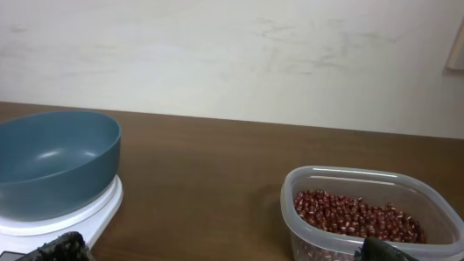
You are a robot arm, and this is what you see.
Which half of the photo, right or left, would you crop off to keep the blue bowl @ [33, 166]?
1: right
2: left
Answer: 1
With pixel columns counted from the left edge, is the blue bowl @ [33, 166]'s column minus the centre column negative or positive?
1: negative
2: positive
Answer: 1
